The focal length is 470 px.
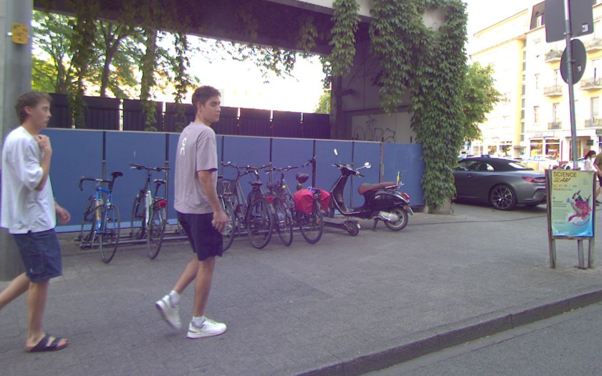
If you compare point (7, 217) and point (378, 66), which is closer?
point (7, 217)

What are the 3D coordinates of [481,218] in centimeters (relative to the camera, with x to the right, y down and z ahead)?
(393, 63, 1037)

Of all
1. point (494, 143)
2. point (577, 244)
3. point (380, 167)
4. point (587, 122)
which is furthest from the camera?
point (494, 143)

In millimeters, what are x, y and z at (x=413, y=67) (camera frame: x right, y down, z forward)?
(2563, -2650, 10607)

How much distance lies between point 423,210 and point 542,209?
15.5 ft

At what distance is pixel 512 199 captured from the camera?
12.9 metres

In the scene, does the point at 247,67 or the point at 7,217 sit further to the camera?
the point at 247,67

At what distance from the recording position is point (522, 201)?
46.1 feet

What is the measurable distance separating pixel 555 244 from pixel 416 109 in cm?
463

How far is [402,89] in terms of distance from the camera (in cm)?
1199

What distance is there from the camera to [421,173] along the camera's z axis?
37.1 ft

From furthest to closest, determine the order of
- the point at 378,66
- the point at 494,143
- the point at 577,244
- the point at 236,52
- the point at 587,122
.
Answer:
the point at 494,143 → the point at 587,122 → the point at 236,52 → the point at 378,66 → the point at 577,244

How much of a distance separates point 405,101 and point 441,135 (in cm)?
116

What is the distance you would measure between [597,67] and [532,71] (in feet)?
35.7

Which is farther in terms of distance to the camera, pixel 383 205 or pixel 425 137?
pixel 425 137

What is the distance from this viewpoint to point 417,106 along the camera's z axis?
1104cm

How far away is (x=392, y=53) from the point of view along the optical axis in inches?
403

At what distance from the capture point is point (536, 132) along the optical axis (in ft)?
194

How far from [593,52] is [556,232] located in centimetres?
5331

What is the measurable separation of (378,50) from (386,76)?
1.90ft

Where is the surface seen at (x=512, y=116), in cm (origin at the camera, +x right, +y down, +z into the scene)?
(2880, -947, 6398)

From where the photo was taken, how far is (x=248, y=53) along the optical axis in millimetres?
19831

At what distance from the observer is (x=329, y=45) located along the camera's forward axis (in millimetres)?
9522
